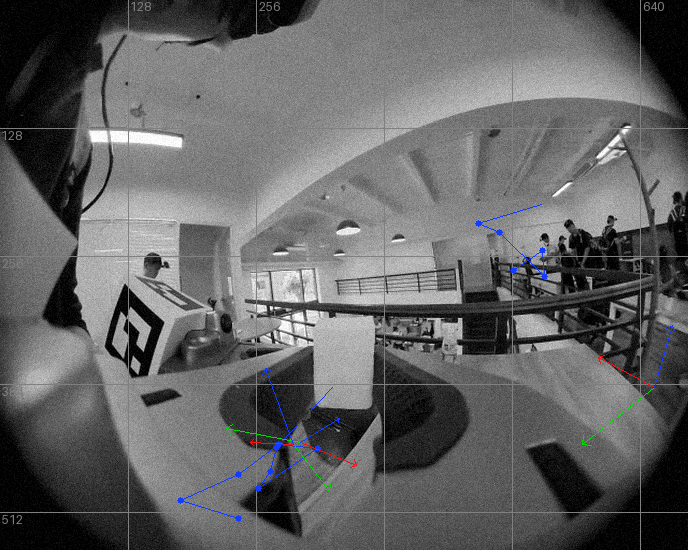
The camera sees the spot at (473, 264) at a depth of five hundred forty-one centimetres.
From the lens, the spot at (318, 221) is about five hundred ninety-two centimetres away.
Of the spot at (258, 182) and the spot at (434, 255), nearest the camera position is the spot at (258, 182).
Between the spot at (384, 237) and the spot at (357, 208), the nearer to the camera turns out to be the spot at (357, 208).
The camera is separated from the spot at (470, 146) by two hundred thirty-six centimetres.
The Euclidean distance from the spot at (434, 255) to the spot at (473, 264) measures one hundred sixty centimetres.
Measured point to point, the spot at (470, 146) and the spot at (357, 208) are three hundred sixty-four centimetres apart.
